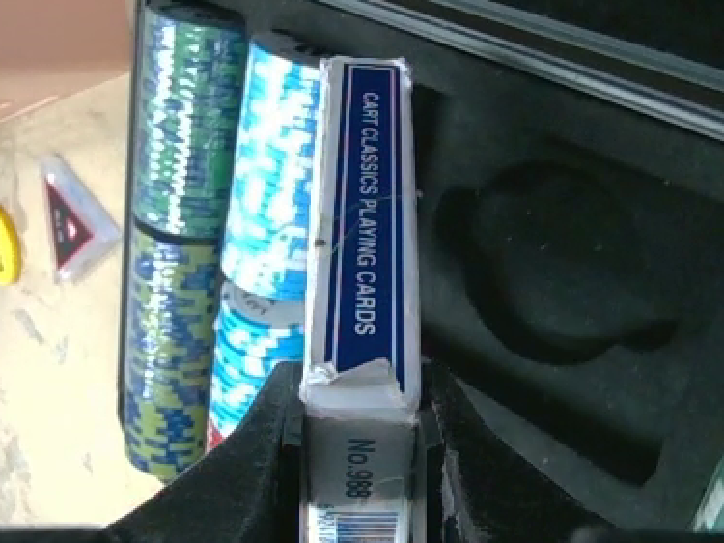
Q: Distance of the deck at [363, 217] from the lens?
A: 14.6 centimeters
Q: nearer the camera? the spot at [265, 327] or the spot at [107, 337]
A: the spot at [265, 327]
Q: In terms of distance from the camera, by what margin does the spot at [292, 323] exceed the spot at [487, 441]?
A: 14.4 centimeters
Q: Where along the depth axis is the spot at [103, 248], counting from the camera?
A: 43.1 centimeters
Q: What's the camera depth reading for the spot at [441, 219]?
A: 22.8 centimeters
